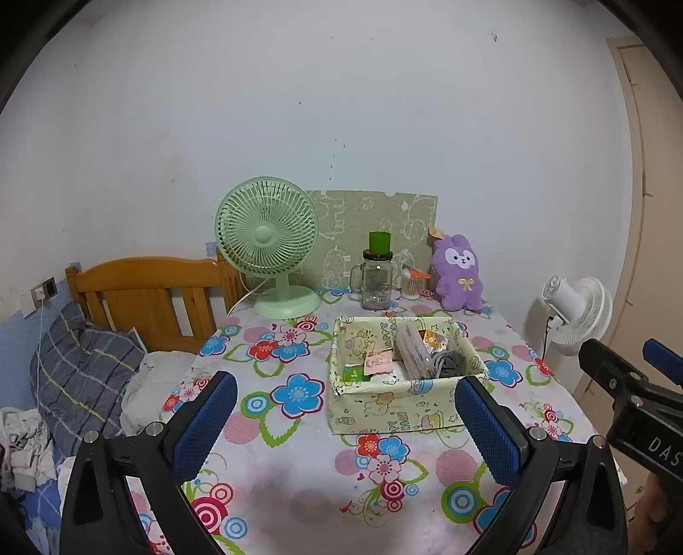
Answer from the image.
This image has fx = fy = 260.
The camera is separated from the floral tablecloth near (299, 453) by 0.284 m.
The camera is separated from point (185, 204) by 0.651 m.
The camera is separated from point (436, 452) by 0.277 m.
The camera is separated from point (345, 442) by 0.302 m.
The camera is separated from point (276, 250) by 0.499 m.
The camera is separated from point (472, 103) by 0.540 m.
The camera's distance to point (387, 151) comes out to 0.616 m.
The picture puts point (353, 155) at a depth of 0.621 m.
